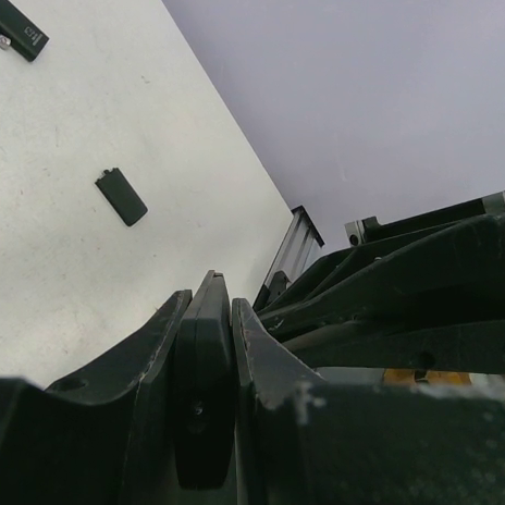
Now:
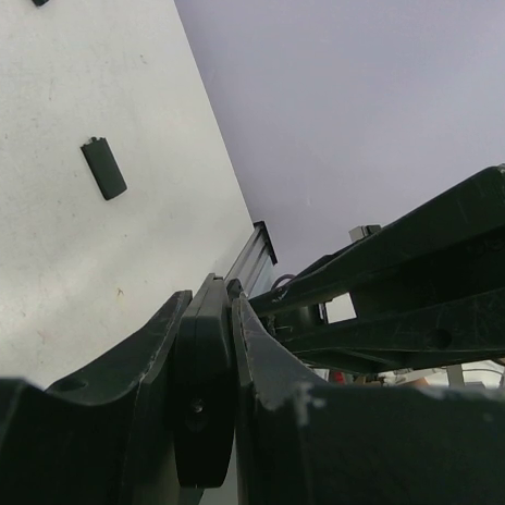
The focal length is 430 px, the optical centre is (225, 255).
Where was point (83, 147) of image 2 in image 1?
[97, 182]
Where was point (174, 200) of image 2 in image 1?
[200, 209]
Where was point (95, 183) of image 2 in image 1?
[115, 213]
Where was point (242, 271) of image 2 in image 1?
[286, 261]
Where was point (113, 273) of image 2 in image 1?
[148, 294]
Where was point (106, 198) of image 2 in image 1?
[128, 225]
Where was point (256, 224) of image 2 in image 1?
[294, 210]
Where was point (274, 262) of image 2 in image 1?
[321, 244]
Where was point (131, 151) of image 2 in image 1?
[146, 173]
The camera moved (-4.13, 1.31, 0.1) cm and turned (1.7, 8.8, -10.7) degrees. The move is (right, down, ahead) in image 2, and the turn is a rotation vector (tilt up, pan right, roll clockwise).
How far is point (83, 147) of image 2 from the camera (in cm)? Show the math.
In image 1: (97, 182)
Lens distortion: small
Corrected for the turn = (97, 182) rotated by (-1.7, -8.8, 10.7) degrees = (38, 161)
Shift in x = 38 - 83 = -45 px
Pixels from centre = 38 - 225 = -187 px
Depth = (focal length · move right - pixels from centre · move ahead) / shift = (430 · (-4.13) - (-187) · 0.1) / (-45) = (-1775.9 - (-18.7)) / (-45) = -1757.2 / (-45) = 39.0 cm
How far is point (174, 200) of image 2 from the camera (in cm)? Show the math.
In image 1: (200, 209)
Lens distortion: small
Corrected for the turn = (200, 209) rotated by (-1.7, -8.8, 10.7) degrees = (141, 211)
Shift in x = 141 - 174 = -33 px
Pixels from centre = 141 - 225 = -84 px
Depth = (focal length · move right - pixels from centre · move ahead) / shift = (430 · (-4.13) - (-84) · 0.1) / (-33) = (-1775.9 - (-8.4)) / (-33) = -1767.5 / (-33) = 53.6 cm
